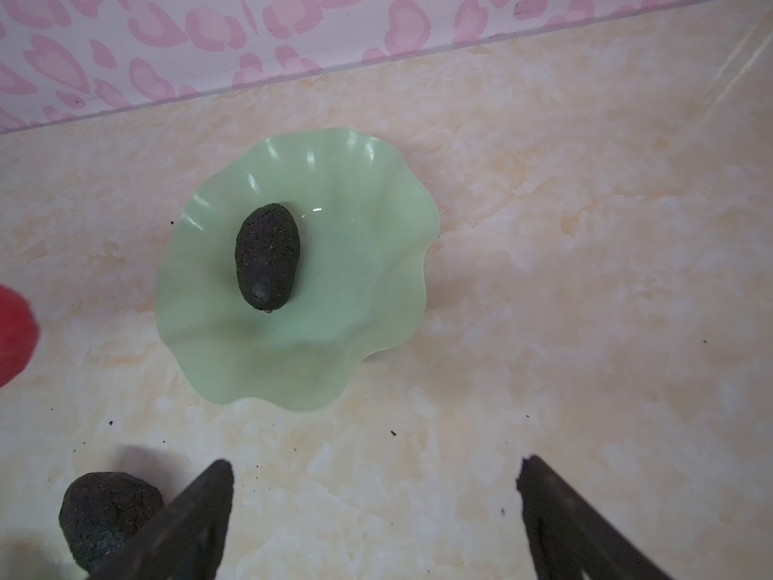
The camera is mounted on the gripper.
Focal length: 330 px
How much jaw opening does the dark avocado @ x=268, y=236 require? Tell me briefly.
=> The dark avocado @ x=268, y=236 has a width of 0.051 metres.
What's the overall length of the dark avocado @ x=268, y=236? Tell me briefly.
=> The actual length of the dark avocado @ x=268, y=236 is close to 0.087 metres.
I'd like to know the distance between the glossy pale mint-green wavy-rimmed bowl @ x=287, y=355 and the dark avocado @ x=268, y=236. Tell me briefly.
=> Straight-line distance, the glossy pale mint-green wavy-rimmed bowl @ x=287, y=355 to the dark avocado @ x=268, y=236: 0.094 metres.
